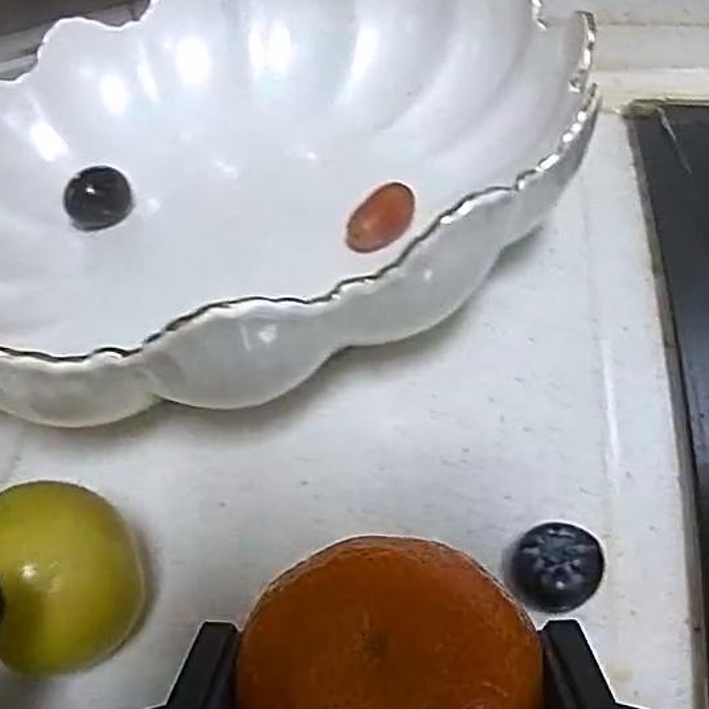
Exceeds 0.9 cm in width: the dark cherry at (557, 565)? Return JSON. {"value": true}
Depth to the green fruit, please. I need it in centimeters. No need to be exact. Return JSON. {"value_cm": 17}
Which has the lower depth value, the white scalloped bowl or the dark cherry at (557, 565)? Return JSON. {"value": "dark cherry"}
